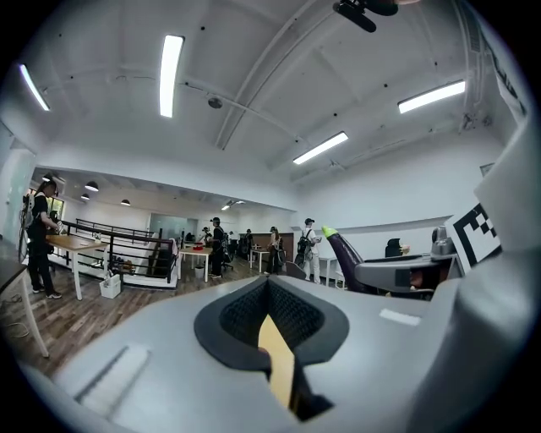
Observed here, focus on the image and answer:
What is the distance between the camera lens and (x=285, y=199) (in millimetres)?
3891

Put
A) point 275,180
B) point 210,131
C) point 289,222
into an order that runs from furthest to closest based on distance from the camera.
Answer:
point 289,222 → point 275,180 → point 210,131

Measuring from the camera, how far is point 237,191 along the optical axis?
9.940 ft

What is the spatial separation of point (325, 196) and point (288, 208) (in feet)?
3.83

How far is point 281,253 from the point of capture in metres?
4.11

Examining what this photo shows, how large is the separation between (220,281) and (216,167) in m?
2.74

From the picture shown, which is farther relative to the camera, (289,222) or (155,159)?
(289,222)

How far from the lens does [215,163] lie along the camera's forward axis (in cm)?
276.5

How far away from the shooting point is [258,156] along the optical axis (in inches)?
130.37

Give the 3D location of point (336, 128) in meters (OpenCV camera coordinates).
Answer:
(1.371, -1.769, 2.118)

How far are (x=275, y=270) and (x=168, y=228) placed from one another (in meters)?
4.67

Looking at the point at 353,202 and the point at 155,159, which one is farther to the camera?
the point at 353,202

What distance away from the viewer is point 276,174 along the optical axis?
3838mm

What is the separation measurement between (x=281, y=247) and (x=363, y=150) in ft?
11.94

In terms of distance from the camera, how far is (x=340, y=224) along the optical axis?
3028mm

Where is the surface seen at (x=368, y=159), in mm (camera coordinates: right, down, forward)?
(2463, -1379, 2534)

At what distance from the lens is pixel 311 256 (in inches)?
109.54

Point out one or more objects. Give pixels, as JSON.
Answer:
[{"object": "eggplant", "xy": [342, 254]}]
